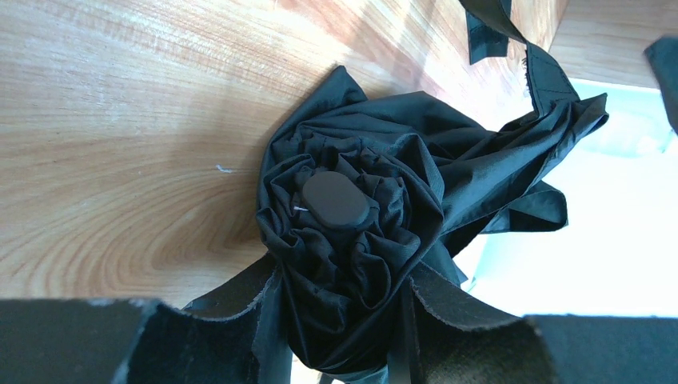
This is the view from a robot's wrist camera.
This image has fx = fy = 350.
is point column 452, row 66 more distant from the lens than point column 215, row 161 yes
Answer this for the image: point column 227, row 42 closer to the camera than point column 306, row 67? yes
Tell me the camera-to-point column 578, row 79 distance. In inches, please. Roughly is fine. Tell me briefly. Looks like 22 inches.
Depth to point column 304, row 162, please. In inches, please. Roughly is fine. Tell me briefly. Its depth is about 5 inches.
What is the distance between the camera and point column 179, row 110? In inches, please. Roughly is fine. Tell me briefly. Roughly 4 inches from the viewpoint.
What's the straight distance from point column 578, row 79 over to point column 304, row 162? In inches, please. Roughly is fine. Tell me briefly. roughly 24 inches
